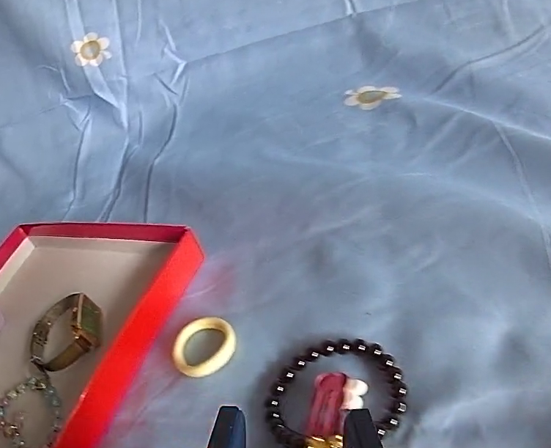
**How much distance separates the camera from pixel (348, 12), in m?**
approx. 0.407m

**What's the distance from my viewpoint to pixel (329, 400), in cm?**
approx. 17.6cm

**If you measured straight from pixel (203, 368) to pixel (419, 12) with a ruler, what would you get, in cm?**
approx. 36.1cm

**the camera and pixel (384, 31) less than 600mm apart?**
yep

